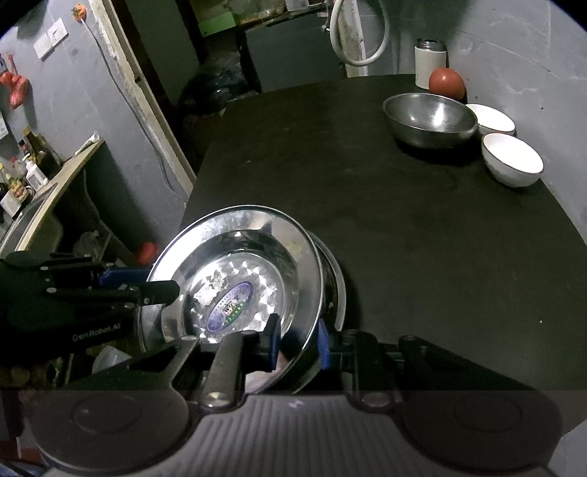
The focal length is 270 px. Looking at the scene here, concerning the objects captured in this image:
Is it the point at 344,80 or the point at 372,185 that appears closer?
the point at 372,185

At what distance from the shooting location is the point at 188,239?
8.57 inches

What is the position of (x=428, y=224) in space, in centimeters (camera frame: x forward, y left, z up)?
(24.8, -12.8, 2.9)

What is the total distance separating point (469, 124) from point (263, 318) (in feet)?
1.10

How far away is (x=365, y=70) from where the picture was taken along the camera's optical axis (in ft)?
2.35

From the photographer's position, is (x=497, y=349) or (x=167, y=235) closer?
(x=497, y=349)

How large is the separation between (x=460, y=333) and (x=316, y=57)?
3.958 feet

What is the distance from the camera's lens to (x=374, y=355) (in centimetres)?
7.8

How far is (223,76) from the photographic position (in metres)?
1.44

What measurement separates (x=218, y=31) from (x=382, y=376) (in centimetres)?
210.9

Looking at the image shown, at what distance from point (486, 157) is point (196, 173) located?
1109mm

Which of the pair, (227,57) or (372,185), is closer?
(372,185)

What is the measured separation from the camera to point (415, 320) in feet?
0.64

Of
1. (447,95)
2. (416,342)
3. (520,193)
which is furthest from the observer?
(447,95)

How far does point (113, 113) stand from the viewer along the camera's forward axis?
72.8 centimetres

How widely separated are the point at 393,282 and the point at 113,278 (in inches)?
9.28

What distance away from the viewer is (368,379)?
0.212 ft

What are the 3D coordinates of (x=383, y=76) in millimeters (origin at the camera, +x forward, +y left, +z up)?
(518, -196, 416)

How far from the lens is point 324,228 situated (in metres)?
0.27

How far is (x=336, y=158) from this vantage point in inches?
13.43

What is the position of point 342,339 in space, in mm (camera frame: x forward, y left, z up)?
(103, -17, -34)

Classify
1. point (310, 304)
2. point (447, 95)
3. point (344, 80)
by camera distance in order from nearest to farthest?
point (310, 304), point (447, 95), point (344, 80)

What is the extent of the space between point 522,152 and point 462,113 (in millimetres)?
98
